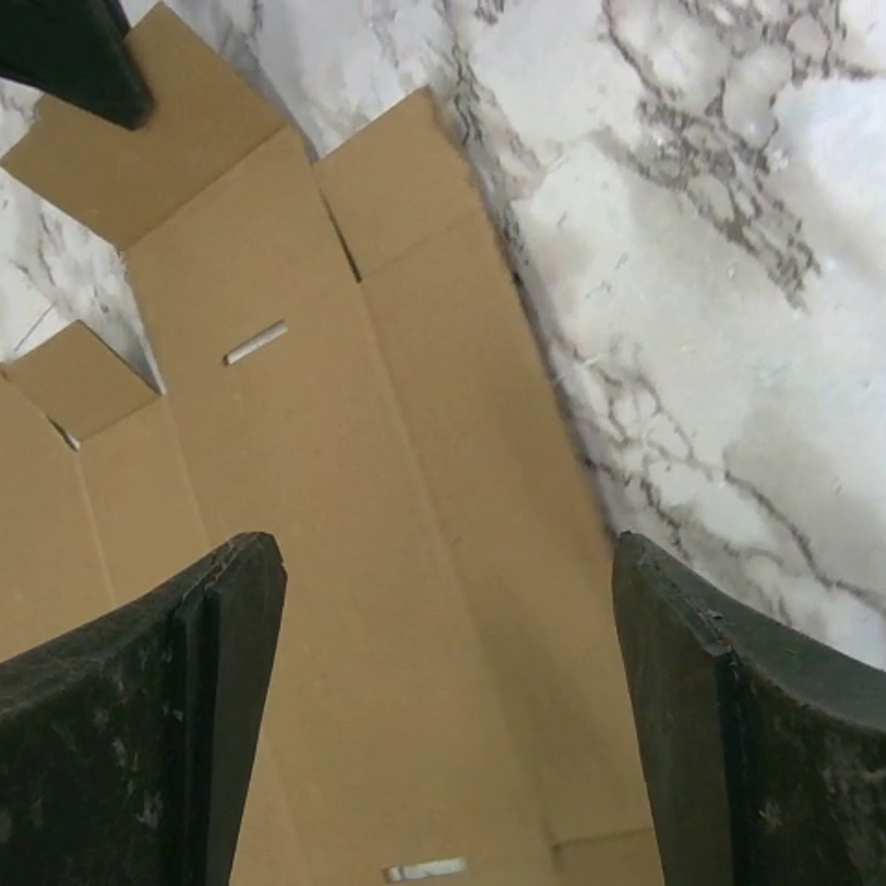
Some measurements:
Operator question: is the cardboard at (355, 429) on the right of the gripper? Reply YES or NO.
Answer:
NO
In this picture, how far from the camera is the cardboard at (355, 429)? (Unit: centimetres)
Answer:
approximately 25.5 cm
